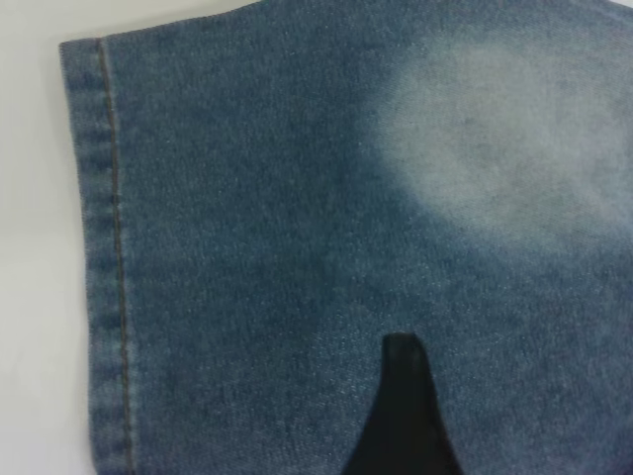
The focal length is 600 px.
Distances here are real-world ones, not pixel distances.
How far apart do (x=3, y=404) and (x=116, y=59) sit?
0.14 m

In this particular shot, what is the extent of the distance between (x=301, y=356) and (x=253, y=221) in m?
0.06

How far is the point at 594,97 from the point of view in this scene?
0.28 m

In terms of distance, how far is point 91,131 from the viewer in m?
0.25

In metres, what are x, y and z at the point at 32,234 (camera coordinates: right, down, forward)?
(-0.115, -0.004, 0.242)

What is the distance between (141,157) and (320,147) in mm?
75

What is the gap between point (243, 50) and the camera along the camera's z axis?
0.860ft

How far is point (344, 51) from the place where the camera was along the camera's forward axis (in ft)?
0.87

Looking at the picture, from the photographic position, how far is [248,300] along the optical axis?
0.794 feet

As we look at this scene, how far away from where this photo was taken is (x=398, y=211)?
256mm

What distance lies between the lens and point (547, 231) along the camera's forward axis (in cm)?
26.8

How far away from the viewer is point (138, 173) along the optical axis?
252 millimetres

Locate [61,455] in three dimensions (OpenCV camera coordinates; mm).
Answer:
(-99, 80, 232)

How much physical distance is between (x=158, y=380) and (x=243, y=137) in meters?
0.10

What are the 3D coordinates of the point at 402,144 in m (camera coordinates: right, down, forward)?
(0.034, -0.043, 0.262)

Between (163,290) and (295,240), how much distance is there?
0.184 ft

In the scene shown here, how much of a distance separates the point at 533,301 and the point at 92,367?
0.18m

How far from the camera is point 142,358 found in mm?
239
